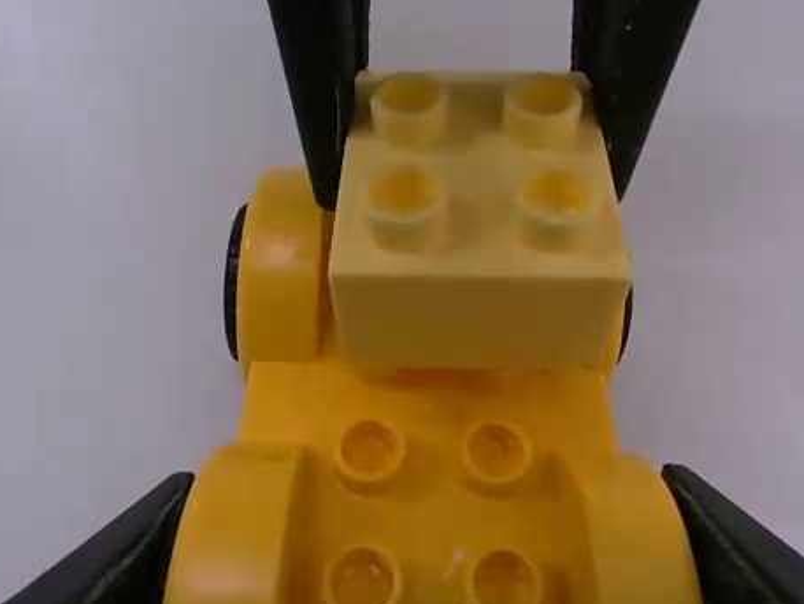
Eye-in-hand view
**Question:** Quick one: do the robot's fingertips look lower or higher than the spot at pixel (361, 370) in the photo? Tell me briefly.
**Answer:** In the photo, the robot's fingertips appear lower than the spot at pixel (361, 370).

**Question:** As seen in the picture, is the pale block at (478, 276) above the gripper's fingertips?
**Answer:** Yes.

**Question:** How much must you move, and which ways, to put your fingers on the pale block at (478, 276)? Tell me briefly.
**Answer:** The fingertips need to go 5mm to the right, 38mm up and 2mm back.

